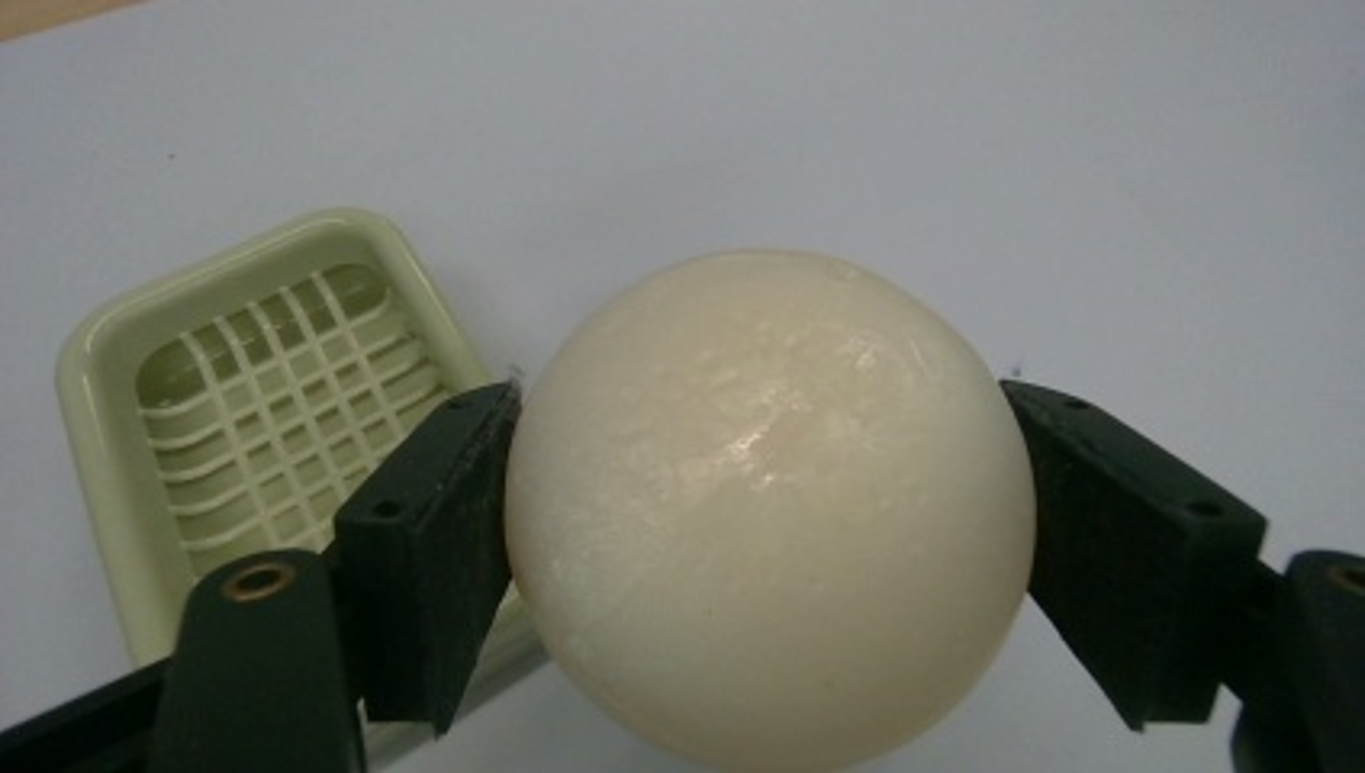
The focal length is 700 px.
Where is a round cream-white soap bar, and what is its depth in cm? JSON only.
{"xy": [771, 481], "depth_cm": 7.3}
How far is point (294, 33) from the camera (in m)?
0.263
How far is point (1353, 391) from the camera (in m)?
0.201
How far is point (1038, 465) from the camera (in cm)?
8.6
